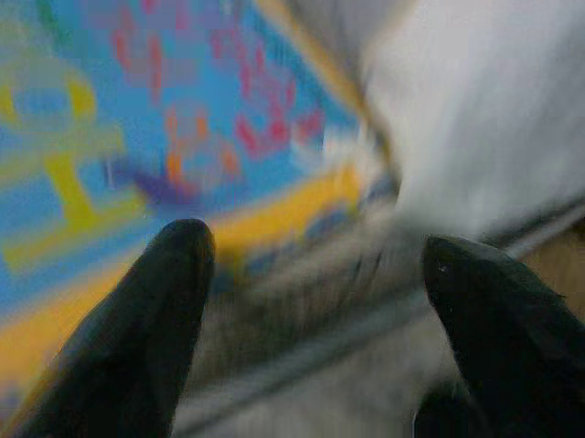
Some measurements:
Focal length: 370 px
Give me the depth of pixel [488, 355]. Approx. 74 mm.
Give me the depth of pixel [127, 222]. Approx. 113 mm.
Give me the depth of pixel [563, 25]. Approx. 106 mm.
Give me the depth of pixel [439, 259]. Approx. 96 mm.
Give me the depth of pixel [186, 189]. Approx. 125 mm.
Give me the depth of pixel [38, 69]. Approx. 131 mm.
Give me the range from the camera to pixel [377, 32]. Approx. 143 mm.
